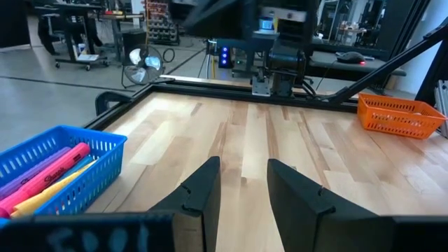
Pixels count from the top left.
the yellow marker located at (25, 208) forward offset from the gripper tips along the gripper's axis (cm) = 8.8
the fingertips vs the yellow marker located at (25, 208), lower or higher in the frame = higher
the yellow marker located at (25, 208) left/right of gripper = left
